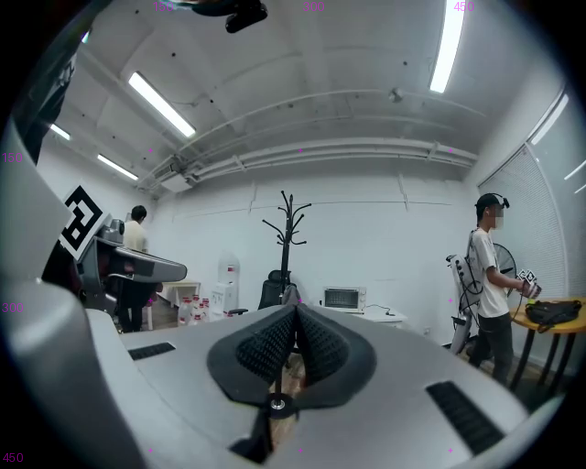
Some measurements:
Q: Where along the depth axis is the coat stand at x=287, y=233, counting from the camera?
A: 1.05 metres
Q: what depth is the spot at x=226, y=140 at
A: 2.57 metres
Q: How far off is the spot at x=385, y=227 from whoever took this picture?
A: 1.75 metres
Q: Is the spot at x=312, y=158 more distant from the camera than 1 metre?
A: yep
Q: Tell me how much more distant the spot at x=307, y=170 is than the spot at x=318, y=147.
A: 0.55 metres
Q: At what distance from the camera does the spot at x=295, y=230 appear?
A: 2.10 metres
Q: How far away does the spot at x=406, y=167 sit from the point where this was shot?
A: 1.89 metres
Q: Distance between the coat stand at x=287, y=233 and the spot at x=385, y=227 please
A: 1.50 metres
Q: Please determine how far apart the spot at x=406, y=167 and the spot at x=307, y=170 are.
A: 1.80 metres
